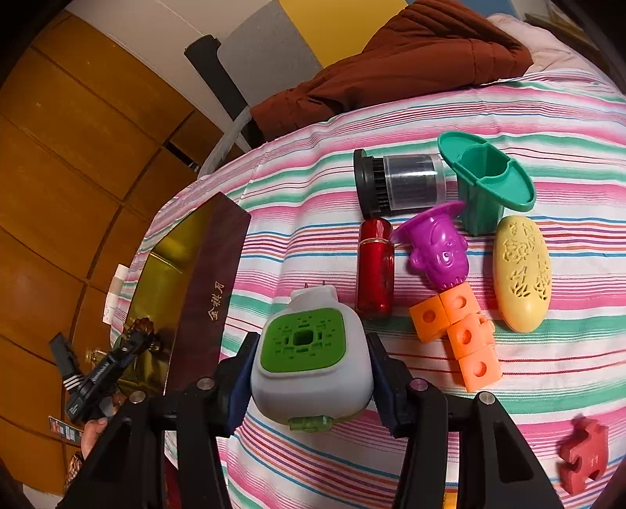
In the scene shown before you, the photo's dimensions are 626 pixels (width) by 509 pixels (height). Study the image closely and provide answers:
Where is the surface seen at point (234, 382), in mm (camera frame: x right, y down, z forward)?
(-28, 39, 77)

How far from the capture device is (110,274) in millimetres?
751

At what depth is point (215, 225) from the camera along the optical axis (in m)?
0.249

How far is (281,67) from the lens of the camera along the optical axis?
63.8cm

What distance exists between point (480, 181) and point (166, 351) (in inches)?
15.86

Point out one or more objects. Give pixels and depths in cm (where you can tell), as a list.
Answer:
- purple toy (438, 247): 12.2 cm
- green cup (487, 184): 9.4 cm
- striped cloth (509, 392)
- green grille (309, 352): 8.8 cm
- brown jacket (411, 67)
- yellow oval case (522, 274)

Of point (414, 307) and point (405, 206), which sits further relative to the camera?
point (405, 206)

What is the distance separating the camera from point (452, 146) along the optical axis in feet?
0.380

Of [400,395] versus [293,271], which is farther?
[293,271]

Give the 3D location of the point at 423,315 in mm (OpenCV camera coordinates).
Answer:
(63, 24, 123)

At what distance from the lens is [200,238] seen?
367 mm

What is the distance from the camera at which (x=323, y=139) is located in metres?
0.294

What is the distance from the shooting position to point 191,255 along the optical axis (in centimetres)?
37.9

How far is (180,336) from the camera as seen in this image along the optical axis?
18.6 centimetres

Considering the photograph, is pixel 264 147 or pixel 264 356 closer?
pixel 264 356

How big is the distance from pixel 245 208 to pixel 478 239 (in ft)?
0.941

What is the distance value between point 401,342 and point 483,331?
0.054 m

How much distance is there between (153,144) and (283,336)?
52.32 inches
